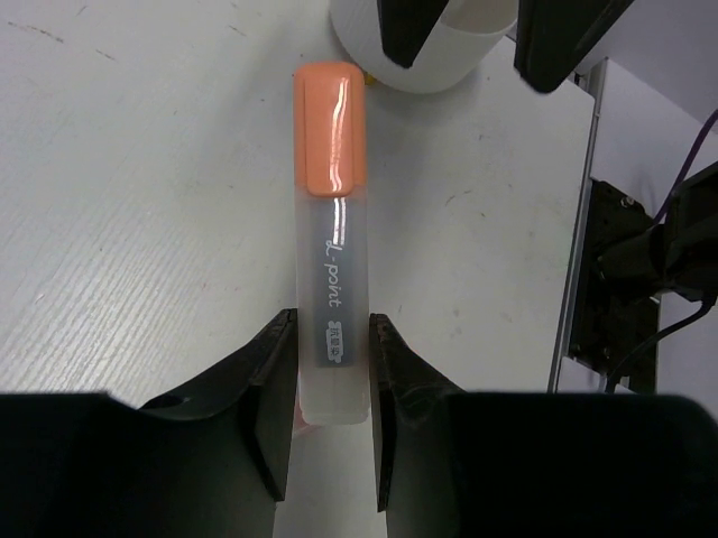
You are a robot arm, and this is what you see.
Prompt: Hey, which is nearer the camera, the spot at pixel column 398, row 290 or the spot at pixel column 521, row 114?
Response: spot at pixel column 398, row 290

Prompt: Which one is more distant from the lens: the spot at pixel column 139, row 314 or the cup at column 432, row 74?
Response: cup at column 432, row 74

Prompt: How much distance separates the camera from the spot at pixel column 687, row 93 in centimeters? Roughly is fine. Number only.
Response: 56

